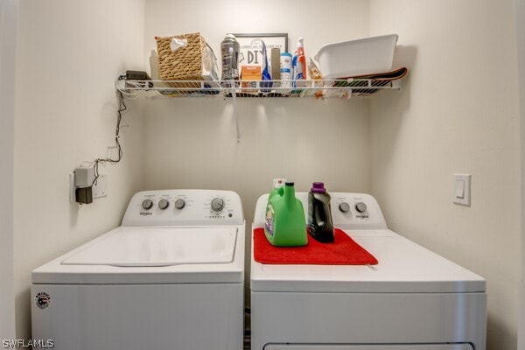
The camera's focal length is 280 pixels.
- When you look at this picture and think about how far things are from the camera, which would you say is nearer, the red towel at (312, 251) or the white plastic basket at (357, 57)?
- The red towel
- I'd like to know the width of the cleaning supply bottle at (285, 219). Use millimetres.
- 140 mm
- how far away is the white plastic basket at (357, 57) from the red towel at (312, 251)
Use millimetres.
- 830 mm
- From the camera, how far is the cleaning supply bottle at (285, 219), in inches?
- 40.9 in
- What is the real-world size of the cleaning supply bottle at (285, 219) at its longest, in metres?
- 0.231 m
